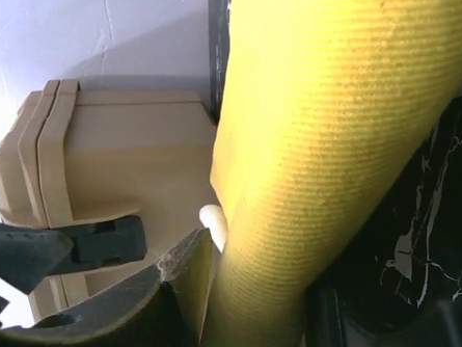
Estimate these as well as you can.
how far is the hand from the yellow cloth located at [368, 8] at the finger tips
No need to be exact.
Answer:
9 cm.
